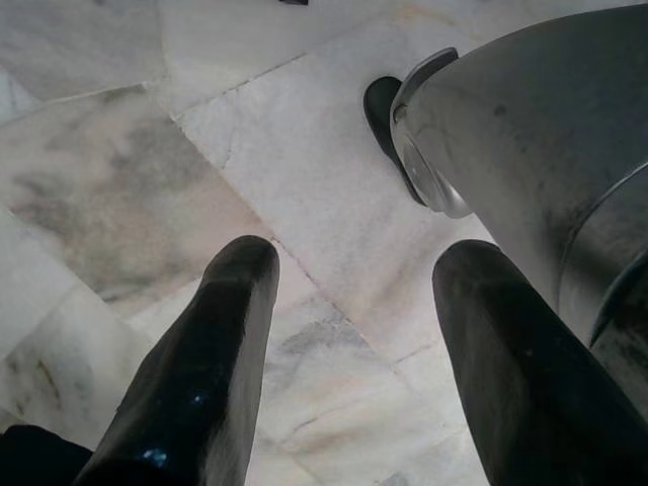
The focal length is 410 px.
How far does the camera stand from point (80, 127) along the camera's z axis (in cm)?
56.6

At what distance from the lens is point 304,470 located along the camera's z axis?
74.5cm

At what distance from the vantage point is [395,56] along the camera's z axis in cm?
53.5

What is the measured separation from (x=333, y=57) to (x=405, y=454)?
0.661 metres

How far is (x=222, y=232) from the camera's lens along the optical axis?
60.9 centimetres

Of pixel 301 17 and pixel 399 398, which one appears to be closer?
pixel 301 17

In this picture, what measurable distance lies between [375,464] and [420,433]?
10.5 cm

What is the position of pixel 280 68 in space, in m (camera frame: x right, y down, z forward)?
(-0.060, -0.233, 0.541)

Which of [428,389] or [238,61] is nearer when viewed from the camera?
[238,61]

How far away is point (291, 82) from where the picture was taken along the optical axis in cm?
54.7

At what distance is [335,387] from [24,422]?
0.575 meters

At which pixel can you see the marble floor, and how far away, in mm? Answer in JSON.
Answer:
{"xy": [123, 182], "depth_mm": 589}

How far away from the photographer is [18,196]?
1.971 ft

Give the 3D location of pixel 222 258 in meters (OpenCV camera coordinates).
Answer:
(-0.022, 0.003, 0.088)

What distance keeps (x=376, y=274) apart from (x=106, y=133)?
1.434 feet

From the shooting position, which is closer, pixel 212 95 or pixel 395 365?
pixel 212 95

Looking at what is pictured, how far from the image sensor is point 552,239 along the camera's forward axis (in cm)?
10.5

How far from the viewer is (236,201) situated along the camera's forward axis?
1.954 feet
